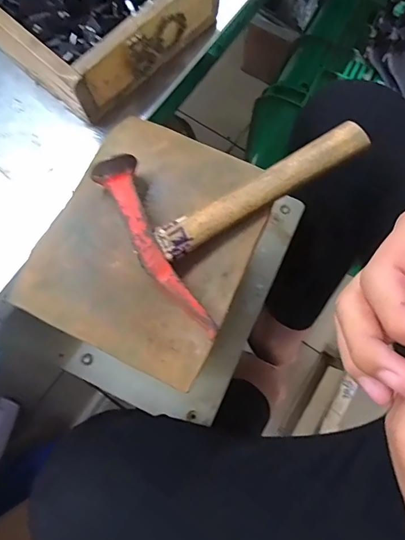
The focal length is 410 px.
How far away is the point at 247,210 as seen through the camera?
0.307m

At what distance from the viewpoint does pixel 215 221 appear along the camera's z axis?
0.301m

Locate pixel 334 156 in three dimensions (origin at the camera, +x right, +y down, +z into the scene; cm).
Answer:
(10.6, -9.1, 31.9)

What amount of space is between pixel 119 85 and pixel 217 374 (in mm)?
304

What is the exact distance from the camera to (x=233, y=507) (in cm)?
36.7

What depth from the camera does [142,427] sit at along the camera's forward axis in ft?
1.301

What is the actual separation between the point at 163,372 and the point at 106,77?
250 mm

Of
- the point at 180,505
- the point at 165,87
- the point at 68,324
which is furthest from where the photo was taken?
the point at 165,87

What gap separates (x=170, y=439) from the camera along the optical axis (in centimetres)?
39.0

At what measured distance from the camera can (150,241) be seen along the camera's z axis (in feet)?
0.956

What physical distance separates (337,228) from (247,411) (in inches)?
10.80

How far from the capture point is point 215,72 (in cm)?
128.2

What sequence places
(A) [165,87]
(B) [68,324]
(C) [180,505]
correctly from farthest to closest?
(A) [165,87] > (C) [180,505] > (B) [68,324]

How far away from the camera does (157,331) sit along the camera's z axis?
0.304 m

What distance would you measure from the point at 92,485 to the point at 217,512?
0.340ft

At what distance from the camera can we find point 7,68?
0.399 meters

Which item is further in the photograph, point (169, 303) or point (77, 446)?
point (77, 446)

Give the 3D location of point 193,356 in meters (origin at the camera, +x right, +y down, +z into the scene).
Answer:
(-0.006, 0.061, 0.302)

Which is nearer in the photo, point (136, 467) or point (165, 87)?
point (136, 467)

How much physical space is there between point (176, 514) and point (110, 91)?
0.359m

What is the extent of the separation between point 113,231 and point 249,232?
4.13 inches

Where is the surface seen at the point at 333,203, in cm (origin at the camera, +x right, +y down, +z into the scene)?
(17.8, -9.0, 54.4)

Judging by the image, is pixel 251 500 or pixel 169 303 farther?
pixel 251 500
